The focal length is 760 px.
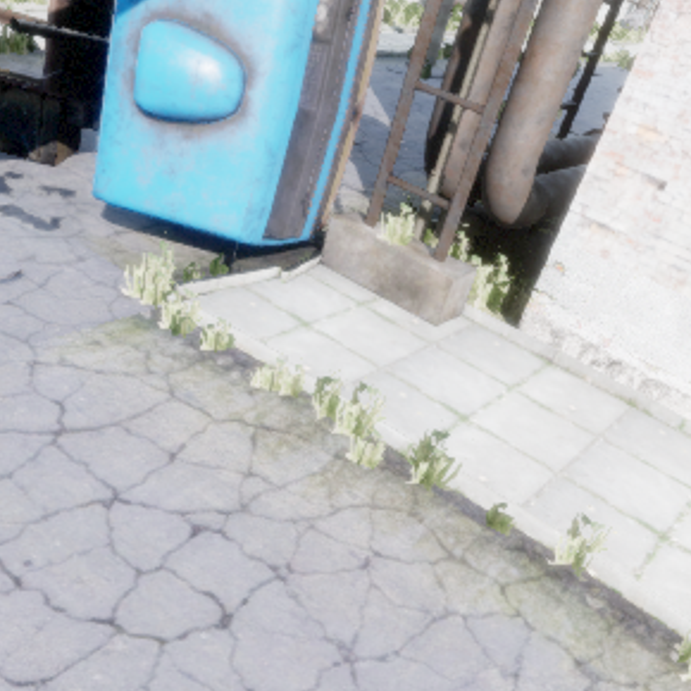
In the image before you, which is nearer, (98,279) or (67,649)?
(67,649)

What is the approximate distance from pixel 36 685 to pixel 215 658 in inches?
39.5

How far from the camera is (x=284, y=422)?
650cm

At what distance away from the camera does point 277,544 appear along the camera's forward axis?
16.9 ft

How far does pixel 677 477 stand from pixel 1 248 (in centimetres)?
713

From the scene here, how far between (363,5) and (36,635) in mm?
7180

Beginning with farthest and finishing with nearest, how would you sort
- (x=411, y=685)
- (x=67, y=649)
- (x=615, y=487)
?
(x=615, y=487) → (x=411, y=685) → (x=67, y=649)

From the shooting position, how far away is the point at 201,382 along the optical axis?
673cm

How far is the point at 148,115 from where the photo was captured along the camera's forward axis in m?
7.85

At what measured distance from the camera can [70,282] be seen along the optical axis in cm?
772

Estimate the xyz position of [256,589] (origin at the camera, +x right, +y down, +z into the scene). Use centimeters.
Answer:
(-59, 161, 474)

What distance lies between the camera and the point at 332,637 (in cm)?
456

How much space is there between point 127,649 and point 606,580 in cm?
360

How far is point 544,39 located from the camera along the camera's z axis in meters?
8.77

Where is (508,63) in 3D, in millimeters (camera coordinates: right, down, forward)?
(1537, -2637, 8168)

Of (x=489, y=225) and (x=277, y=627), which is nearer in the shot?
(x=277, y=627)

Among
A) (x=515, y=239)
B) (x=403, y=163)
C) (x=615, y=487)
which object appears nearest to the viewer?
(x=615, y=487)

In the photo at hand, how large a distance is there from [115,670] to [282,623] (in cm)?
108

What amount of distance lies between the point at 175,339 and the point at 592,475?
407 centimetres

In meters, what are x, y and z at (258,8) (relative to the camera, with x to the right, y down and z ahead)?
(-0.84, -2.98, 7.56)

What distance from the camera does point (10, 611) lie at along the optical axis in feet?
13.4

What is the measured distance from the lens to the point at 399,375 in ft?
25.5

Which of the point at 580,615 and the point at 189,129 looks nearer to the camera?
the point at 580,615
